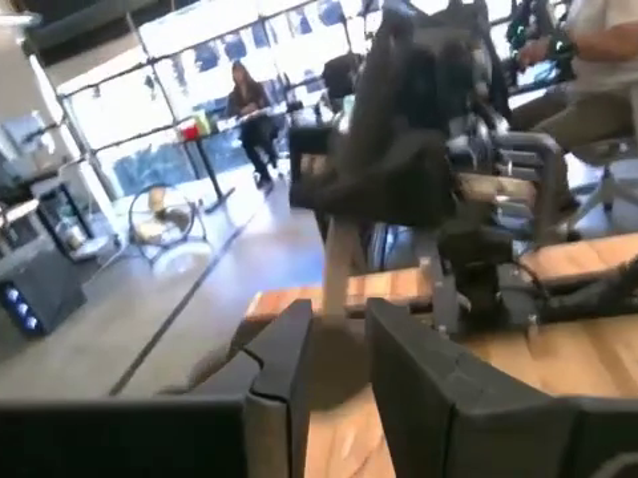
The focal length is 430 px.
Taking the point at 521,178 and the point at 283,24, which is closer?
the point at 521,178

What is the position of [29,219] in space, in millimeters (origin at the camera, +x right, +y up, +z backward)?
(-2398, 160, -3456)

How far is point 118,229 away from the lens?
14.497ft

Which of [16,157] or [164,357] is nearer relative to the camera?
[164,357]

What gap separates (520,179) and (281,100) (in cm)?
444.8

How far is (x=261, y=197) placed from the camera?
441.3 cm

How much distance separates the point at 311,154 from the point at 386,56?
0.330 feet

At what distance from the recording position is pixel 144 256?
3870mm

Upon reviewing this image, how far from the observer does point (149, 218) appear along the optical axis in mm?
3800

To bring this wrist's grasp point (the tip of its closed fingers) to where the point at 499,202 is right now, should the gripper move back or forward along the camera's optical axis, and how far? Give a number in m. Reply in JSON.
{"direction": "forward", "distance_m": 0.139}

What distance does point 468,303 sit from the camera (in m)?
0.573

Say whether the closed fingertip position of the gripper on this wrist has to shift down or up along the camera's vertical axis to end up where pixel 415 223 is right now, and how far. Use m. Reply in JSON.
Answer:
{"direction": "up", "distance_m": 0.029}

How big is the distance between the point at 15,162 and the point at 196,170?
167.9cm

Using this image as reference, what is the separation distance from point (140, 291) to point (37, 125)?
1.977 meters

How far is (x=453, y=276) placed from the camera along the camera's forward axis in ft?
1.895

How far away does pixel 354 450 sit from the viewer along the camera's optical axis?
459mm

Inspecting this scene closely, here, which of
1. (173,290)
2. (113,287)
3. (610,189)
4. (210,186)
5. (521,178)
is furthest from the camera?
(210,186)

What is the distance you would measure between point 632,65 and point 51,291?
361.3 cm

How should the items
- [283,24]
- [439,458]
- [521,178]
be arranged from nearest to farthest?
[439,458], [521,178], [283,24]

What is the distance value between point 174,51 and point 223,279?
268.1cm

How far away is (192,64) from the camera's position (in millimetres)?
4453

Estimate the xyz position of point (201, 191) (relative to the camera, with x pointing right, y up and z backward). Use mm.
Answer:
(-1306, 521, -4728)

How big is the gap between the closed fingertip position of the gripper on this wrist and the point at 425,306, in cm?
54.6

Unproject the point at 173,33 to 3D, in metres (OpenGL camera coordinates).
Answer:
(-1.492, 2.101, -4.347)

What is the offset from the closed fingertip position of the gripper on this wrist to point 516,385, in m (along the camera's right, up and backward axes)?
(0.023, -0.002, 0.045)

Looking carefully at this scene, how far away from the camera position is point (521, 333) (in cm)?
54.4

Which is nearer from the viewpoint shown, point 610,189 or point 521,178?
point 521,178
